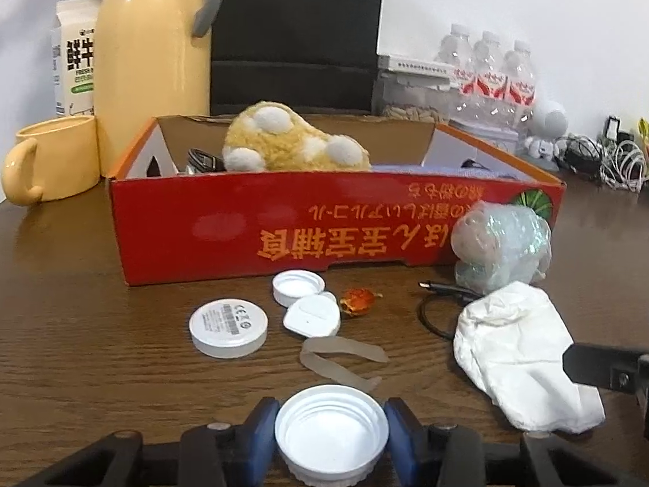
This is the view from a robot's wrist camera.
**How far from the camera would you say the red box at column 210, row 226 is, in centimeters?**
24.1 centimeters

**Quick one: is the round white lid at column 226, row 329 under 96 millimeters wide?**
Yes

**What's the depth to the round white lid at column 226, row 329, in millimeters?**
209 millimeters

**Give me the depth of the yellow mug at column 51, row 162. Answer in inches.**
13.9 inches

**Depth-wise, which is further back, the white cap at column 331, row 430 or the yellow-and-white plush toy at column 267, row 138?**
The yellow-and-white plush toy

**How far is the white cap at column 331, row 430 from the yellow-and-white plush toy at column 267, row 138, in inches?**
7.4 inches

